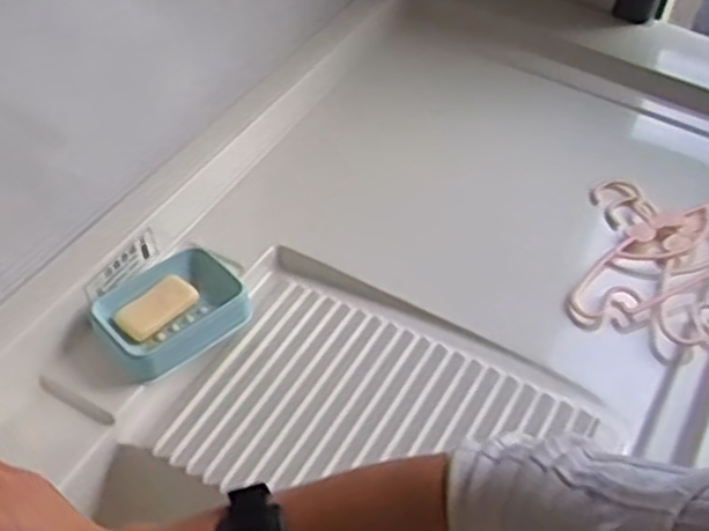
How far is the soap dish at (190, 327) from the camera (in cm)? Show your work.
Edges: (110, 349), (235, 273)
True size ≈ 13.0 cm
Size in pixels = √((235 - 110)² + (349 - 273)²) = 146 px
Focal length ≈ 870 px
Depth = focal length × true size / size in pixels = 870 × 13.0 / 146 = 77.5 cm
